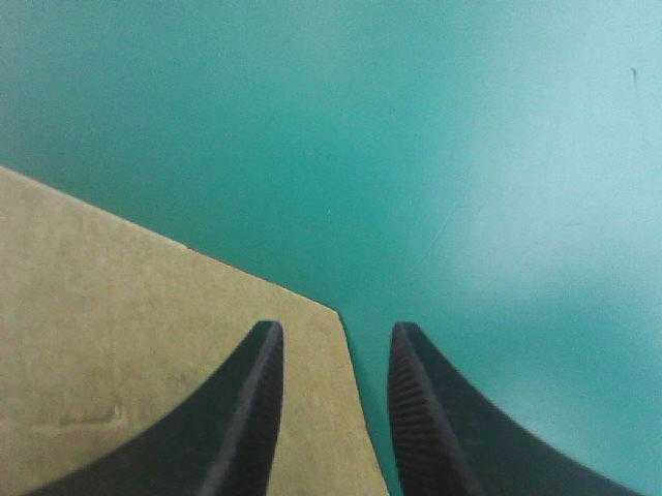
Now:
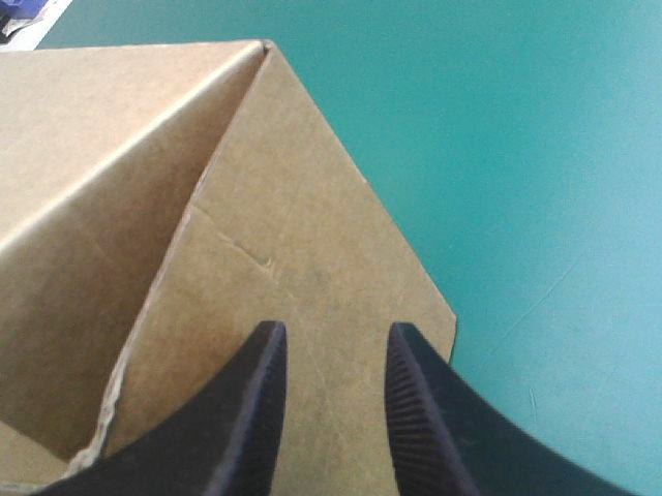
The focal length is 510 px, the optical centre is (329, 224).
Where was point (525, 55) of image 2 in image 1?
out of view
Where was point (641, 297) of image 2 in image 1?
[505, 262]
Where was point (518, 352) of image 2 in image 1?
hidden
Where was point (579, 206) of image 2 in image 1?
[445, 162]
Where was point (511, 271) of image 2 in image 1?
[386, 241]
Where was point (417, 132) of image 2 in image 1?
[279, 79]
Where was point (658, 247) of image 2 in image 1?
[520, 206]
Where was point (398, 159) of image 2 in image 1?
[264, 115]
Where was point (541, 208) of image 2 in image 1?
[409, 167]
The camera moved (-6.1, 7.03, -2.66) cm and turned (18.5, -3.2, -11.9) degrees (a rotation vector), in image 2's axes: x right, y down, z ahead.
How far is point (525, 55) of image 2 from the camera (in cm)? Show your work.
Same point in image 1: out of view, so can't triangulate
Estimated depth ≈ 32.0 cm
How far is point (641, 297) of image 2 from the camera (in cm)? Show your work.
Same point in image 1: (505, 262)
Lens distortion: small
With the camera's turn undone = (505, 262) rotated by (-18.5, 3.2, 11.9) degrees = (525, 484)
Shift in y = 484 - 297 = 187 px
Pixels from centre = 484 - 224 = 260 px
Depth = (focal length * move down - pixels from centre * move ahead) / shift = (510 * 7.03 - 260 * (-2.66)) / 187 = (3585.3 - (-691.6)) / 187 = 4276.9 / 187 = 22.9 cm
